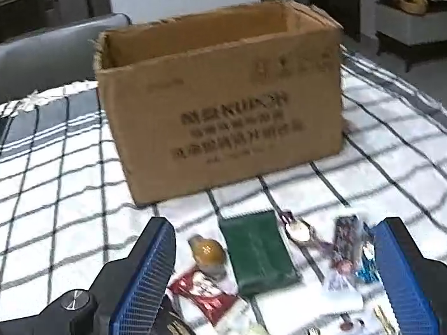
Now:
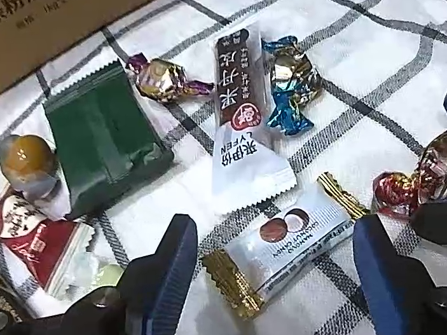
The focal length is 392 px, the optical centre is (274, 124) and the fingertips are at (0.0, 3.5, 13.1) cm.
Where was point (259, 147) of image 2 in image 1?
[349, 286]
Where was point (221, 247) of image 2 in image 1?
[318, 329]
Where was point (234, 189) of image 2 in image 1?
[331, 303]
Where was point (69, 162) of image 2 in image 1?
[238, 264]
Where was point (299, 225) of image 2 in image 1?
[359, 326]
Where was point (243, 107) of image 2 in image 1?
[345, 262]
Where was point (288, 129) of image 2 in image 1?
[366, 280]
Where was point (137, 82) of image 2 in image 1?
[287, 230]
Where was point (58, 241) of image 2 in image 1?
[227, 304]
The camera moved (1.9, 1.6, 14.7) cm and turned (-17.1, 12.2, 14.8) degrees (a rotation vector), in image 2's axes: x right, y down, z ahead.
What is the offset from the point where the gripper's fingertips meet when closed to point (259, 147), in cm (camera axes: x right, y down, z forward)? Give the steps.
Same point in image 1: (349, 286)
Lens distortion: too large to triangulate
Estimated depth ~ 14.6 cm
Right of the camera = (x - centre x) * depth / focal length = (259 - 274) * 14.6 / 392 = -0.6 cm
Down from the camera = (y - centre y) * depth / focal length = (147 - 124) * 14.6 / 392 = 0.9 cm
Offset = (right, down, depth) - fingertips = (-0.6, 0.9, 14.6) - (0.0, 3.5, 13.1) = (-0.6, -2.6, 1.5) cm
Between the fingers? no
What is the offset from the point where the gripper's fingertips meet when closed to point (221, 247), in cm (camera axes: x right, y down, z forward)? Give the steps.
Same point in image 1: (318, 329)
Lens distortion: too large to triangulate
Estimated depth ~ 13.5 cm
Right of the camera ~ -1.9 cm
Down from the camera ~ 4.4 cm
Offset = (right, down, depth) - fingertips = (-1.9, 4.4, 13.5) - (0.0, 3.5, 13.1) = (-1.9, 0.9, 0.4) cm
Between the fingers? maybe
